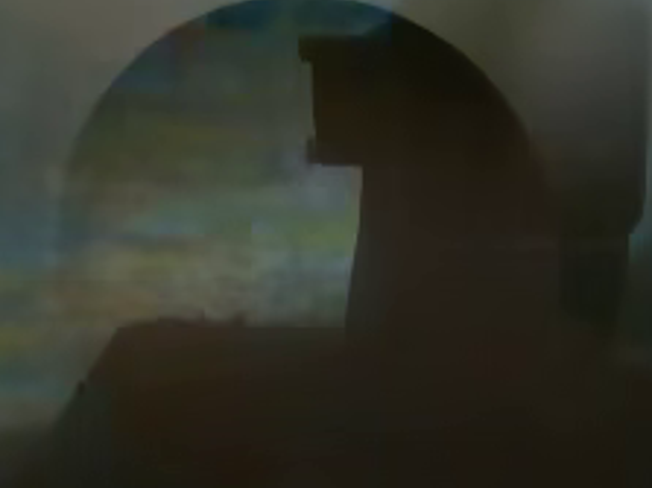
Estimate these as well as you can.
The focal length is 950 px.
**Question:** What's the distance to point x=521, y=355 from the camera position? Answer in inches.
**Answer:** 3.4 in.

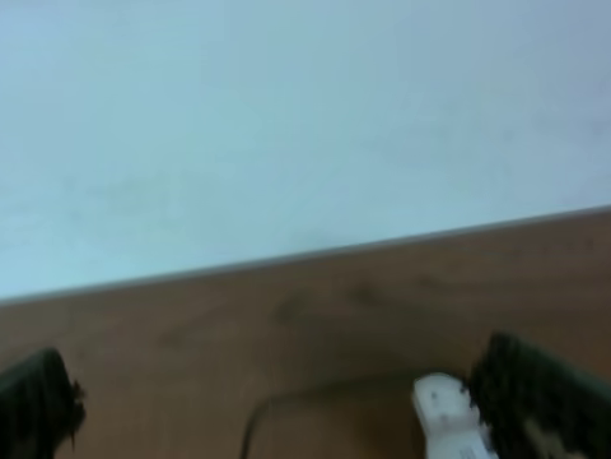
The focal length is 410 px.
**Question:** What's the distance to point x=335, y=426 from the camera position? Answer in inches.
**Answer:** 14.8 in.

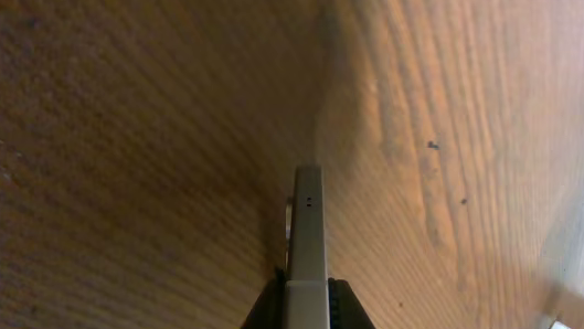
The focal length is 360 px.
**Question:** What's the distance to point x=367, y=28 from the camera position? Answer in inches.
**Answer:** 4.8 in.

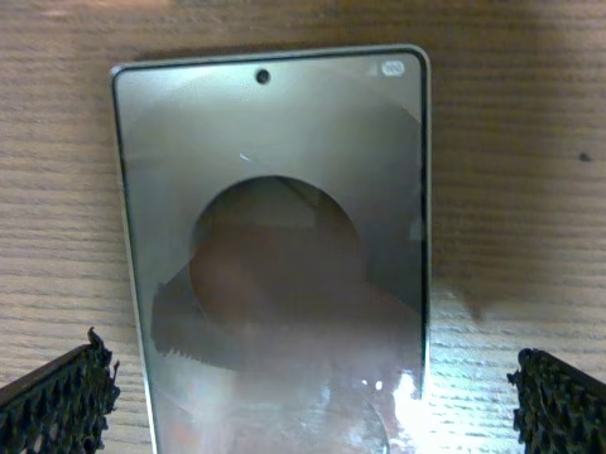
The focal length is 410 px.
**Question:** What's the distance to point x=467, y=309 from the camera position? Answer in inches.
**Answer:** 4.4 in.

